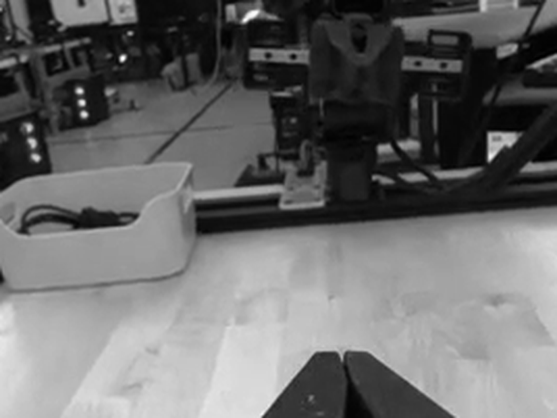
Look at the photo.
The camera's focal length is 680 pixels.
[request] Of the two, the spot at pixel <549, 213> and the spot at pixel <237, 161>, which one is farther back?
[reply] The spot at pixel <237, 161>.
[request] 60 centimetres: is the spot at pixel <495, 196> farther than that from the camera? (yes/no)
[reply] Yes.
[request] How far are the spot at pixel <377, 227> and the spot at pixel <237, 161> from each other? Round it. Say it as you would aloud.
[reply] Three hundred sixty-five centimetres.
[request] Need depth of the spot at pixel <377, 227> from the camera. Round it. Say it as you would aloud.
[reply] Seventy-one centimetres.
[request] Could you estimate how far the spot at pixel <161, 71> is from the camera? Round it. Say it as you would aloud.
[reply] Five hundred fifty-six centimetres.
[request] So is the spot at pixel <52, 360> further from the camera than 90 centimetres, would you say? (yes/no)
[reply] No.
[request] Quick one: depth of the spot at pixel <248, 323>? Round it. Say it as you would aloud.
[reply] Fifty-three centimetres.
